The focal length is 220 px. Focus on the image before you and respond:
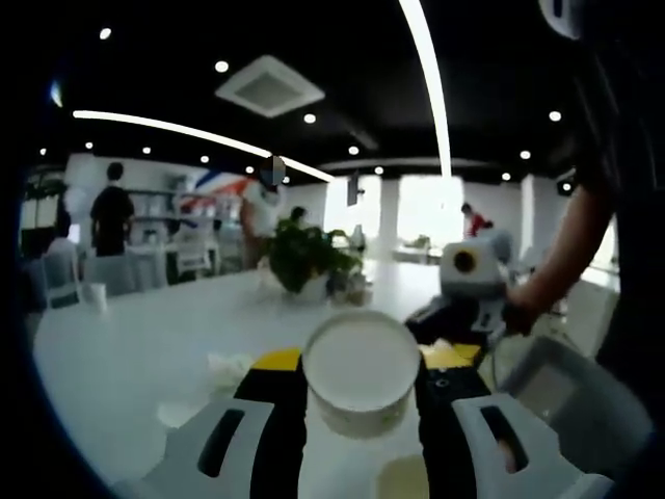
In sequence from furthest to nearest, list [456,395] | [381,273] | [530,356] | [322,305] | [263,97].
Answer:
[263,97], [381,273], [322,305], [530,356], [456,395]

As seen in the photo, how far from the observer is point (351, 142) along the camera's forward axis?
421.3 centimetres

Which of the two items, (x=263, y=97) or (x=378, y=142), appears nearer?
(x=263, y=97)

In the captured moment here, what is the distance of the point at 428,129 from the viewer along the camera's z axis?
3.306 meters

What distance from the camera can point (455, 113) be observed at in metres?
2.558

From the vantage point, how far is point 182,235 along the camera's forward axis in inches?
97.15

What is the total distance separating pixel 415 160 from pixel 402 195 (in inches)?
42.46

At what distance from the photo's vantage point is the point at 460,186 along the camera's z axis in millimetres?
4779

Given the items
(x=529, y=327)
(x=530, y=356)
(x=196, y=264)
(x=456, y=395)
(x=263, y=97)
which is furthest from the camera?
(x=196, y=264)

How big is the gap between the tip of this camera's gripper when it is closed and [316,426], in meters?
0.238

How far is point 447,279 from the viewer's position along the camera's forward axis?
0.754 ft

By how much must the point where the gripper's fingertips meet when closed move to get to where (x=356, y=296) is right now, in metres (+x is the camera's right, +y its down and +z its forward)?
(0.009, 0.102, 0.690)

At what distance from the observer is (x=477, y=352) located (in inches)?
6.73

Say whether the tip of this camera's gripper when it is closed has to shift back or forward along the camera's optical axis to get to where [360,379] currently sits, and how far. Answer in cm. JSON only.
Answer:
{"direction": "back", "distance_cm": 4.4}

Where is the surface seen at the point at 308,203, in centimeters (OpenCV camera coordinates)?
(-128.5, -142.6, 584.0)

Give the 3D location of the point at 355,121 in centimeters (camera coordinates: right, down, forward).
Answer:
(1.0, -227.5, 326.4)

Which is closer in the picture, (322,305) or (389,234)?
(322,305)

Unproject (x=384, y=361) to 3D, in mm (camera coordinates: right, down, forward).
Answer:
(13, 46, 88)

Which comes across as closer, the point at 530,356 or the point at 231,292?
the point at 530,356

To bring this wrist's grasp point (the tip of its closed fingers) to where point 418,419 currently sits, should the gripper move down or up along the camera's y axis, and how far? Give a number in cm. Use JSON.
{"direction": "down", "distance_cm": 20.2}

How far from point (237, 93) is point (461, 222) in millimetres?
5033

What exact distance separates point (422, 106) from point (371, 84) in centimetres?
87.8

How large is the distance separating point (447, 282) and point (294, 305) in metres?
0.640

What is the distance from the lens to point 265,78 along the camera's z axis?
148.9 centimetres

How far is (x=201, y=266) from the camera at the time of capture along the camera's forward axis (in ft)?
7.688

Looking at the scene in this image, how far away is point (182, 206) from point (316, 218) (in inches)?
136.76
